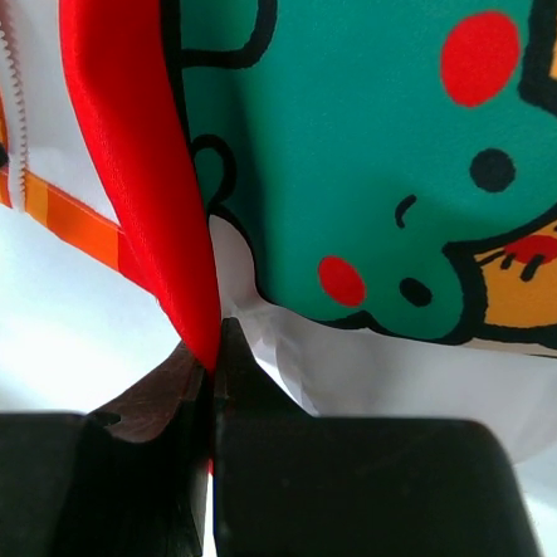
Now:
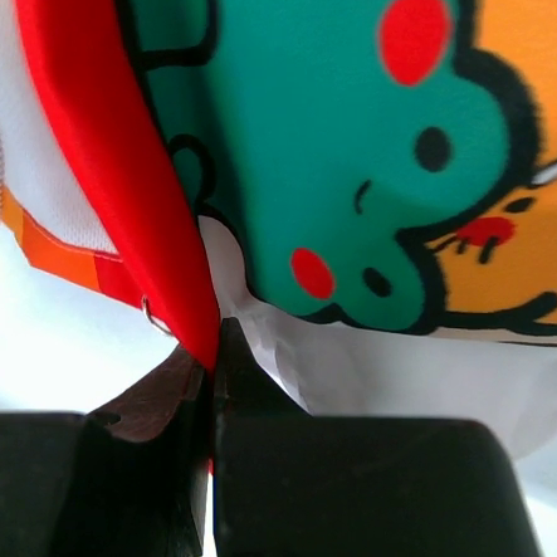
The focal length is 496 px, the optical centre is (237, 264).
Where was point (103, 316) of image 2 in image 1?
[121, 309]
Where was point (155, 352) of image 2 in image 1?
[171, 347]
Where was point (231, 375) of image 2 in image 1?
on the gripper
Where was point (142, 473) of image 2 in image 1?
on the gripper
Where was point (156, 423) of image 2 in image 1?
on the gripper
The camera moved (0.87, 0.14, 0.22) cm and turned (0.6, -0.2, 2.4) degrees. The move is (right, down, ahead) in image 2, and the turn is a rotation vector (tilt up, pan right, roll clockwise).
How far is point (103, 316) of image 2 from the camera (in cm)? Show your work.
In image 1: (121, 309)
Lens distortion: small
Corrected for the turn = (121, 309) rotated by (-0.6, 0.2, -2.4) degrees = (125, 319)
Disparity in x = 125 - 103 = 22 px
Pixels from centre = 125 - 237 = -112 px
Depth = (focal length × move right - pixels from centre × move ahead) / disparity = (496 × 0.87 - (-112) × 0.22) / 22 = (431.52 - (-24.64)) / 22 = 456.16 / 22 = 20.7 cm
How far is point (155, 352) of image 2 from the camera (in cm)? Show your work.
In image 1: (171, 347)
Lens distortion: small
Corrected for the turn = (171, 347) rotated by (-0.6, 0.2, -2.4) degrees = (176, 355)
Disparity in x = 176 - 155 = 21 px
Pixels from centre = 176 - 237 = -61 px
Depth = (focal length × move right - pixels from centre × move ahead) / disparity = (496 × 0.87 - (-61) × 0.22) / 21 = (431.52 - (-13.42)) / 21 = 444.94 / 21 = 21.2 cm
